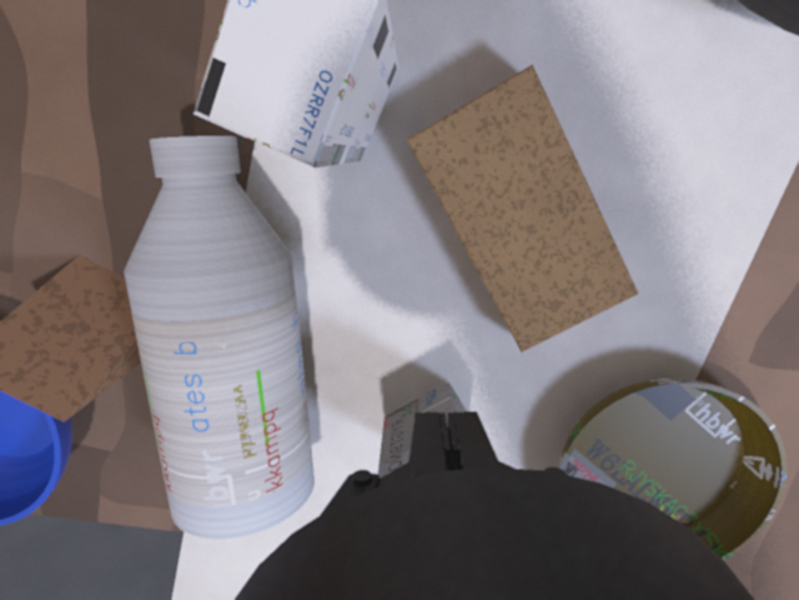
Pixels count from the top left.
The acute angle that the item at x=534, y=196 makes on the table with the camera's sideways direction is 60°.
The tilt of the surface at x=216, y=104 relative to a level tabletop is 0°.
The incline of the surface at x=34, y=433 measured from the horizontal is 0°.
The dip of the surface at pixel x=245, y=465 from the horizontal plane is 25°.
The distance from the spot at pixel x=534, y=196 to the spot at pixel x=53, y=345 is 201 millimeters.
